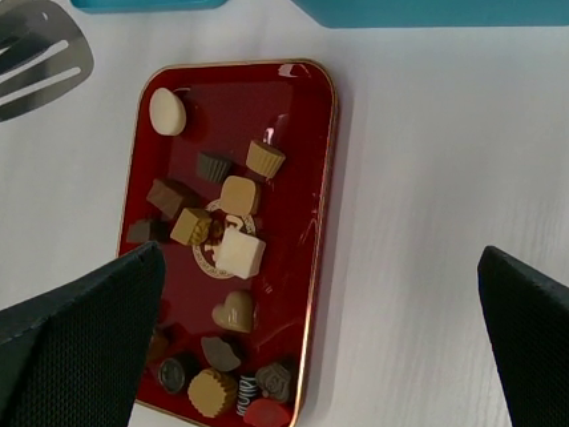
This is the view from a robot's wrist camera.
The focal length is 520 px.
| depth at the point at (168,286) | 39 cm |
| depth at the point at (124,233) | 39 cm |
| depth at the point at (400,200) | 30 cm |
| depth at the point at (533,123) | 26 cm |
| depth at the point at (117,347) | 12 cm |
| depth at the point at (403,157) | 30 cm |
